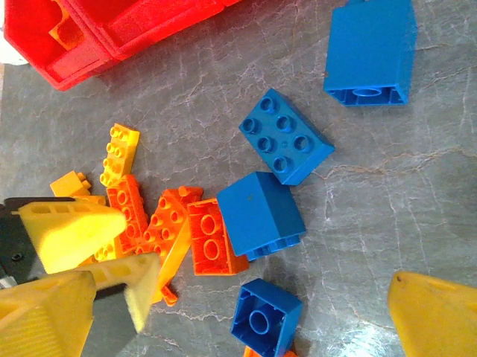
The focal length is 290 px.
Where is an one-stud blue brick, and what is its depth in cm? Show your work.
Position in the image: (265, 320)
Edge pixels: (234, 310), (296, 328)
Apparent size = sqrt((296 - 234)^2 + (328 - 310)^2) = 65 px
Real size: about 3.7 cm
Distance = focal length * real size / apparent size = 290 * 3.7 / 65 = 16.5 cm
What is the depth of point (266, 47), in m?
0.194
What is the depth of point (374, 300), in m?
0.147
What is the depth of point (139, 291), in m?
0.147
